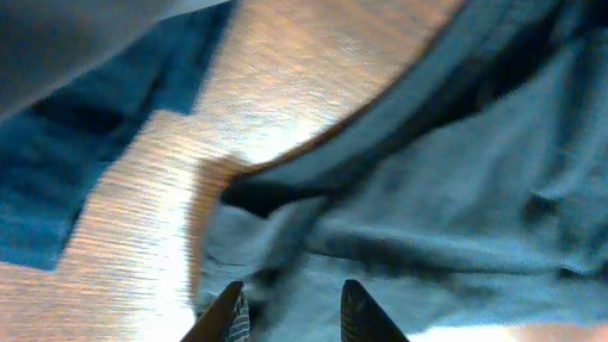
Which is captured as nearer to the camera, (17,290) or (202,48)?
(202,48)

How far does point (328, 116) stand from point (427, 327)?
0.589ft

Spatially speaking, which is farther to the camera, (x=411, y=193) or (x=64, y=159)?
(x=411, y=193)

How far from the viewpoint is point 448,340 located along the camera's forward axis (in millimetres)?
276

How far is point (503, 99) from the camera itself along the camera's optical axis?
0.165m

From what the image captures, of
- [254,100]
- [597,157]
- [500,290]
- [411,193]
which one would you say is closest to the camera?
[254,100]

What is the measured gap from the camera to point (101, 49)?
0.076 meters

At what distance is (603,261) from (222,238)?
32.1cm

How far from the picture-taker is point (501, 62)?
6.07 inches

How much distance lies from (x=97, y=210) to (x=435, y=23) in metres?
0.126

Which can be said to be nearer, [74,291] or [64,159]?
[64,159]

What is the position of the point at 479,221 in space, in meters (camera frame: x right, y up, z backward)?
(0.093, -0.027, -0.207)

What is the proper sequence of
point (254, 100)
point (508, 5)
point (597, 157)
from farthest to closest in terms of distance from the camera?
1. point (597, 157)
2. point (508, 5)
3. point (254, 100)

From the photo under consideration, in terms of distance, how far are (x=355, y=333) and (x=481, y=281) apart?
8.10 inches

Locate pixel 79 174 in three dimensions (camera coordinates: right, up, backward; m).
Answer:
(-0.049, -0.001, -0.084)

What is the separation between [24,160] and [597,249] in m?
0.356

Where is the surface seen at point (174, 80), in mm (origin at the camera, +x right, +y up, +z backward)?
(-31, 22, -93)

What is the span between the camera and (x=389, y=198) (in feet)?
0.548

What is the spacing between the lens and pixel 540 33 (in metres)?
0.155

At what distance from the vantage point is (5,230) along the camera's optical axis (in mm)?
83

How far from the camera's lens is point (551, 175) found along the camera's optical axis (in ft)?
0.701

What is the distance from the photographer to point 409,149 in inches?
6.23

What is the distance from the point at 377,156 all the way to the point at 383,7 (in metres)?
0.057
